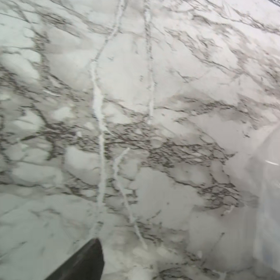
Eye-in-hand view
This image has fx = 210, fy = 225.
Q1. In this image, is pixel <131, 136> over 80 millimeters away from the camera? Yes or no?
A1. yes

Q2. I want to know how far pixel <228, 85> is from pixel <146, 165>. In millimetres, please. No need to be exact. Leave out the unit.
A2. 123

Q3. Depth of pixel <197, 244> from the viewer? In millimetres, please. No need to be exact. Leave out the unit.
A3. 165

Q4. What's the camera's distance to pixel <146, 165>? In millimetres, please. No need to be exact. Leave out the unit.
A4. 183

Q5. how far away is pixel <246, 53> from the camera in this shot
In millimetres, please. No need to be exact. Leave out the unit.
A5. 232

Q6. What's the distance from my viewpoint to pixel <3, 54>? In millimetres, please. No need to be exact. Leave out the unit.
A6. 205

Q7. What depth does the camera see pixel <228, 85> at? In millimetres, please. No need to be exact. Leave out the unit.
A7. 215

